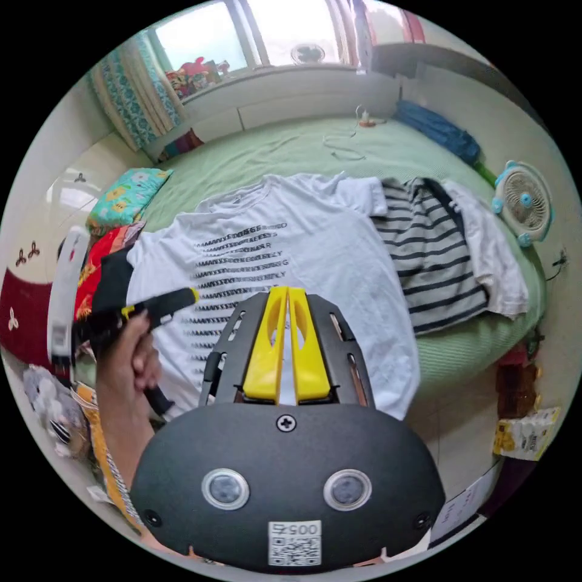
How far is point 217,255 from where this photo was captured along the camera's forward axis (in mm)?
344

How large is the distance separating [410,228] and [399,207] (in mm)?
70

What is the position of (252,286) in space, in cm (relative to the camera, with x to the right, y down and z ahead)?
(-7.4, -1.4, 30.5)

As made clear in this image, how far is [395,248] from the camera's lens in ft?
0.860

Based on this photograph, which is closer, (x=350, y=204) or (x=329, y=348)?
(x=329, y=348)

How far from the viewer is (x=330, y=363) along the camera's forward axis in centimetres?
6.8

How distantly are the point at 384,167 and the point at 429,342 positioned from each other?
51.2 cm

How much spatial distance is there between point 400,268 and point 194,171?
932mm

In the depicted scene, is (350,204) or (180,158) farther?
(180,158)

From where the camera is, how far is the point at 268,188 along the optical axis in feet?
1.339

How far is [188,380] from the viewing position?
0.249 meters

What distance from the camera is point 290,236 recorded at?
33.6 centimetres

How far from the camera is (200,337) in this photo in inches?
11.29

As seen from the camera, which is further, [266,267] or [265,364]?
[266,267]

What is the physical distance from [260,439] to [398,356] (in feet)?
0.827

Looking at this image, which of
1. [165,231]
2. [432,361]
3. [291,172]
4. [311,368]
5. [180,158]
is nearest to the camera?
[311,368]

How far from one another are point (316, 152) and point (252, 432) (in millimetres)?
742

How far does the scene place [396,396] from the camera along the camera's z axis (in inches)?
7.92

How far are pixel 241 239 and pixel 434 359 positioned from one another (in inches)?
17.25

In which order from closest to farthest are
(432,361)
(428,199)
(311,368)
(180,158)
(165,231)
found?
(311,368) → (432,361) → (428,199) → (165,231) → (180,158)

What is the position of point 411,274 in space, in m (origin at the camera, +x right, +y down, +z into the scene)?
(0.198, -0.032, 0.241)

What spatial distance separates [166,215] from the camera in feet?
1.621

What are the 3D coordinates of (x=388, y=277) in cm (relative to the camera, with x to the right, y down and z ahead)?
(14.9, -2.5, 23.8)
